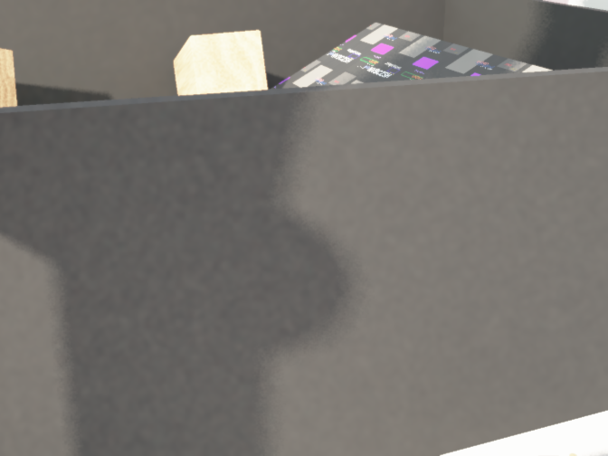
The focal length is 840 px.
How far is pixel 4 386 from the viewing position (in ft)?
0.948

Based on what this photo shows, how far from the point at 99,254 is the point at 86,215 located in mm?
15

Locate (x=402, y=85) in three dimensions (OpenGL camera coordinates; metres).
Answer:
(0.036, 0.052, -0.308)

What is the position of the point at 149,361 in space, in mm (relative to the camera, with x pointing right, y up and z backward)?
(-56, -48, -307)

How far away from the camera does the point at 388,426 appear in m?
0.361

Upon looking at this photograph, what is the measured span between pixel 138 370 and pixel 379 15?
494mm

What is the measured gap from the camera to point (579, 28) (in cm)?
58.5

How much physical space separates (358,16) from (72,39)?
0.237 m

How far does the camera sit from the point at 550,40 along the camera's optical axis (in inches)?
24.24

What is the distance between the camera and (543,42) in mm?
624

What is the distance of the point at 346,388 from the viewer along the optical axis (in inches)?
13.59

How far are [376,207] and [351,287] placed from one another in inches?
1.31

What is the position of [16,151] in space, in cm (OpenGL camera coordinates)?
(-8.9, 2.4, -26.5)

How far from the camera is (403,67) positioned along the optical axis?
50.6cm

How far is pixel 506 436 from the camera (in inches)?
15.38

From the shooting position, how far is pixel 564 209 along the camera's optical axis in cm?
35.8
